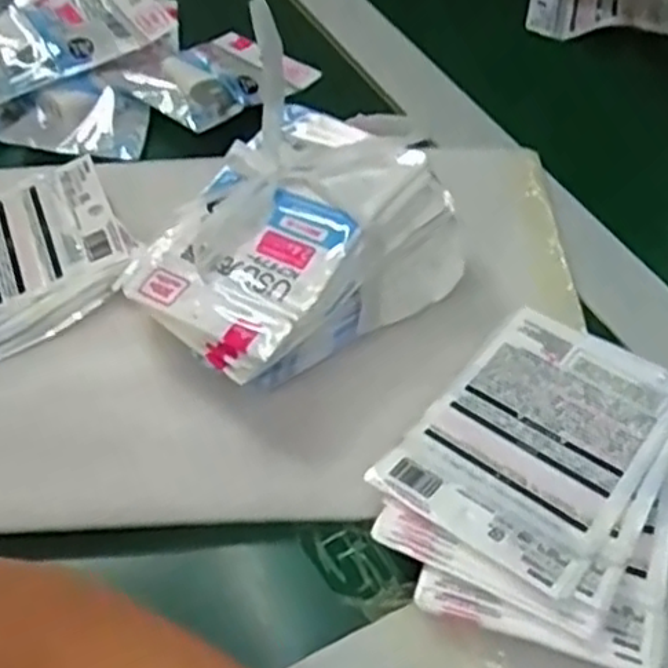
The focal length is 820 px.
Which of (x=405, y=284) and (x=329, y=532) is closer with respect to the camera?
(x=329, y=532)

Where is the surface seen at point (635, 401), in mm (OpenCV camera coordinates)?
(150, 34, 402)

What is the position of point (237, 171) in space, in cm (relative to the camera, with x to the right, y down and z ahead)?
(-5.2, -8.8, 44.4)

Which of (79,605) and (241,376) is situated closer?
(79,605)

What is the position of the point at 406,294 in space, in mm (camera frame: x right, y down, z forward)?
(41, -22, 455)

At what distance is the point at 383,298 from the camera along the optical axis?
0.449m

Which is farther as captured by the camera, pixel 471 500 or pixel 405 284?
pixel 405 284

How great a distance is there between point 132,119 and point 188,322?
9.49 inches

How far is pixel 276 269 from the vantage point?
0.414m

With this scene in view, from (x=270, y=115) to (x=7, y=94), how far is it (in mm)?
224

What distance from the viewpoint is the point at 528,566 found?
337mm

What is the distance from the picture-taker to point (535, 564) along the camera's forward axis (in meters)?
0.339

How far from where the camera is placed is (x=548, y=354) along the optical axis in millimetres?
425

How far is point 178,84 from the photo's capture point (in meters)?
0.565

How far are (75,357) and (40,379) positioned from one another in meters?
0.021

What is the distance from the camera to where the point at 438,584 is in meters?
0.349

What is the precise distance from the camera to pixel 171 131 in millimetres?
569

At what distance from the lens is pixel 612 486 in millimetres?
369

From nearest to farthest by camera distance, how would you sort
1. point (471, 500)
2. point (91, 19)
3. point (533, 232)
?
point (471, 500), point (533, 232), point (91, 19)

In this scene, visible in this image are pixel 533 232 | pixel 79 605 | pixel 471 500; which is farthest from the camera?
pixel 533 232

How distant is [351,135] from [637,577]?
265 millimetres

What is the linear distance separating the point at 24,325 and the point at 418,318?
21.9cm

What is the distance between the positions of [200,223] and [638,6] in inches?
17.72
